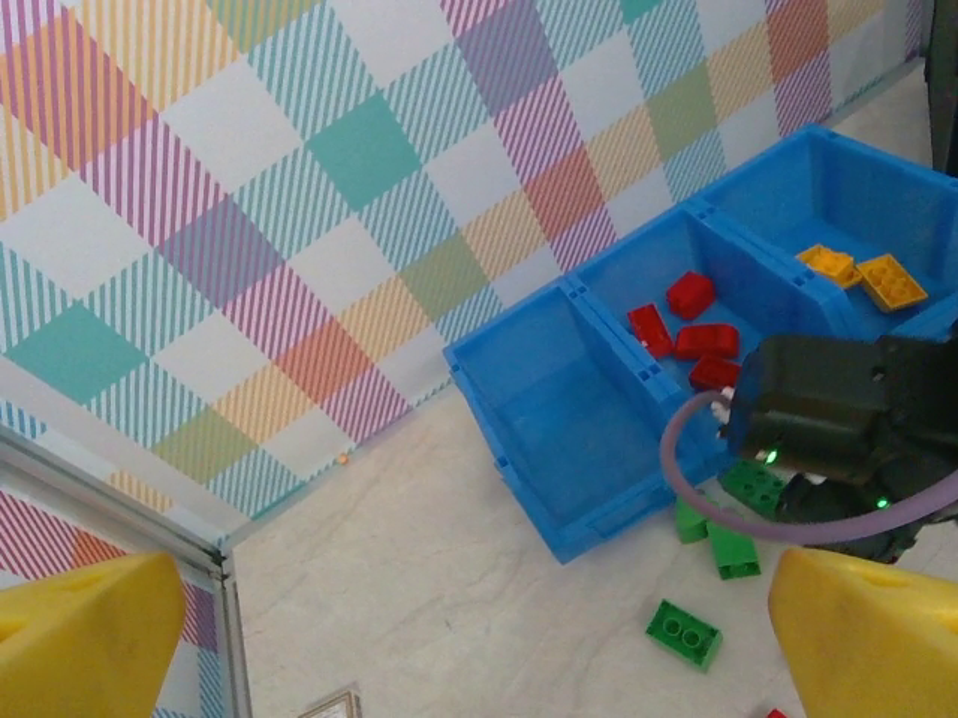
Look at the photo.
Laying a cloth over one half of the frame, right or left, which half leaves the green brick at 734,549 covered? Right
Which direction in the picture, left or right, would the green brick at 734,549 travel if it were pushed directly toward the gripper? Left
